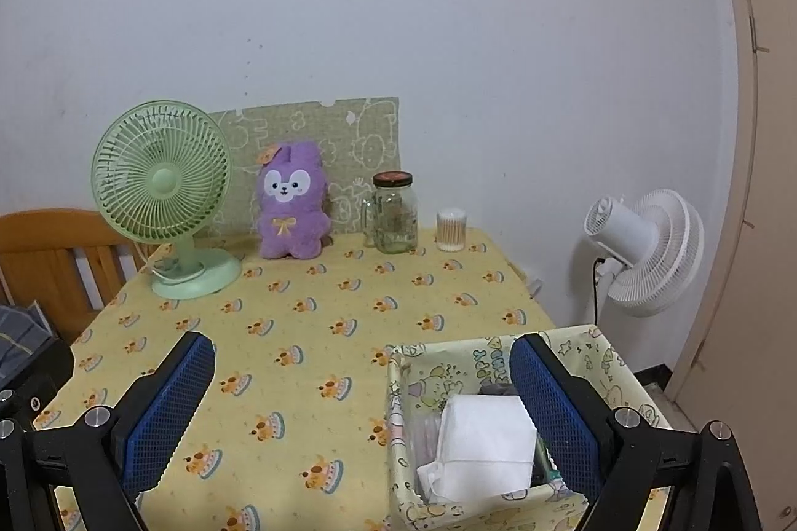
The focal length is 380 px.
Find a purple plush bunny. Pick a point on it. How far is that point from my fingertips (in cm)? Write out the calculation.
Where the fingertips would meet: pixel (363, 335), depth ≈ 12.9 cm
Purple plush bunny: pixel (294, 203), depth ≈ 67.0 cm
Ahead = object depth − fingertip depth = 67.0 − 12.9 = 54.1 cm
Right of the fingertips ≈ -12.0 cm
Down from the fingertips ≈ -8.6 cm
Straight-line distance = √(ahead² + right² + down²) = √(54.1² + (-12.0)² + (-8.6)²) = 56.1 cm
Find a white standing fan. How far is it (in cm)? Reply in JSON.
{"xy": [642, 261], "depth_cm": 61.8}
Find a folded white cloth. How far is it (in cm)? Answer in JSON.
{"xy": [480, 456], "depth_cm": 20.7}
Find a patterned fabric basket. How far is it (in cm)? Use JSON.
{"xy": [493, 522], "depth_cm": 15.9}
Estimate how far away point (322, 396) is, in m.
0.374
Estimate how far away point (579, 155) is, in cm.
74.2
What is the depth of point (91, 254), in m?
0.775
